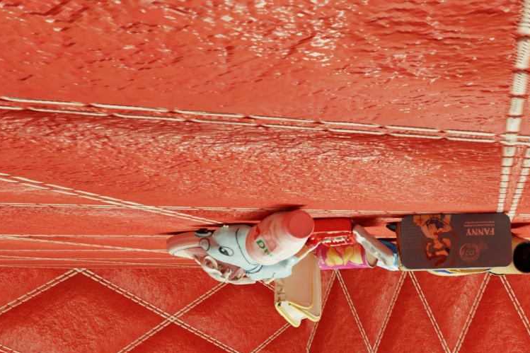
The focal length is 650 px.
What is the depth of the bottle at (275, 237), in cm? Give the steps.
Endpoints: (246, 252), (313, 220)
True size ≈ 10.7 cm
Size in the image = √((313 − 246)² + (252 − 220)²) = 74 px
Depth = focal length × true size ÷ size in the image = 650 × 10.7 ÷ 74 = 94.0 cm
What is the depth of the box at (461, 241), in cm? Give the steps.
Endpoints: (397, 243), (509, 240)
True size ≈ 17.4 cm
Size in the image = √((509 − 397)² + (243 − 240)²) = 112 px
Depth = focal length × true size ÷ size in the image = 650 × 17.4 ÷ 112 = 101.0 cm
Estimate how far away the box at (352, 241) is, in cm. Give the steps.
Endpoints: (306, 246), (388, 246)
True size ≈ 13.8 cm
Size in the image = 388 − 306 = 82 px
Depth = focal length × true size ÷ size in the image = 650 × 13.8 ÷ 82 = 109.4 cm
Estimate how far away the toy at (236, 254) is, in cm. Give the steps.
Endpoints: (208, 231), (288, 276)
True size ≈ 15.5 cm
Size in the image = √((288 − 208)² + (276 − 231)²) = 92 px
Depth = focal length × true size ÷ size in the image = 650 × 15.5 ÷ 92 = 109.5 cm
